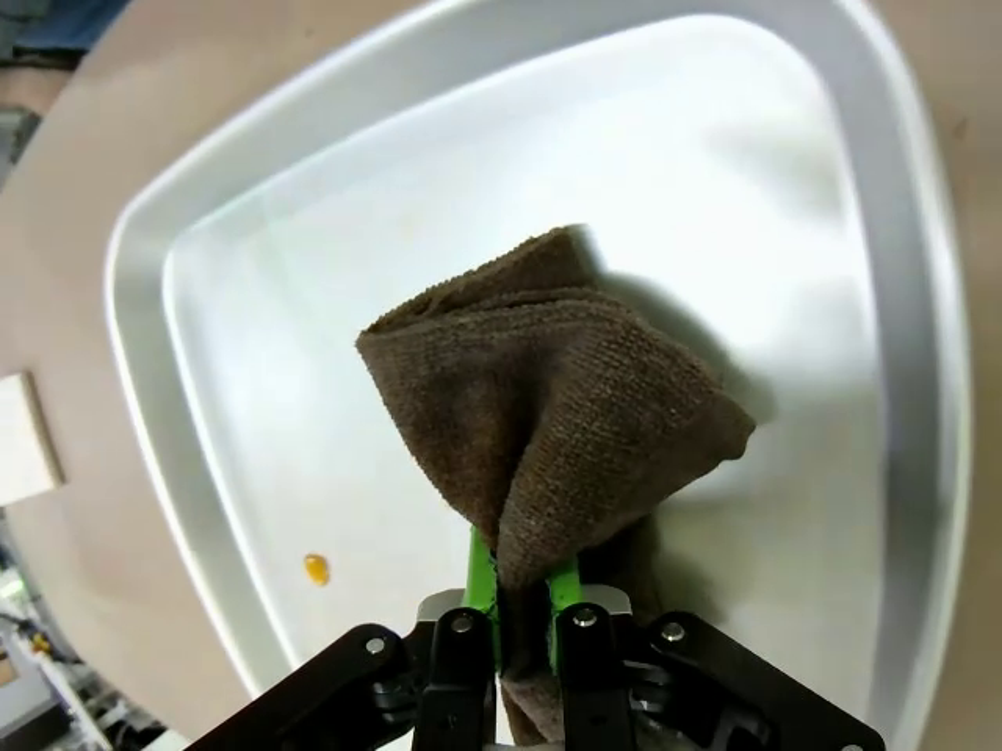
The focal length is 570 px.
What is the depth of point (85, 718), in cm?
157.2
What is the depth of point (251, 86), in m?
0.180
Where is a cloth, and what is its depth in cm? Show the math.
Position in the image: (548, 407)
Edges: (467, 520), (741, 408)
Size in pixels = √((741 - 467)² + (520 - 408)²) = 296 px
Real size ≈ 6.5 cm
Distance from the camera = focal length × real size / size in pixels = 570 × 6.5 / 296 = 12.5 cm
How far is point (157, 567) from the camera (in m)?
0.332
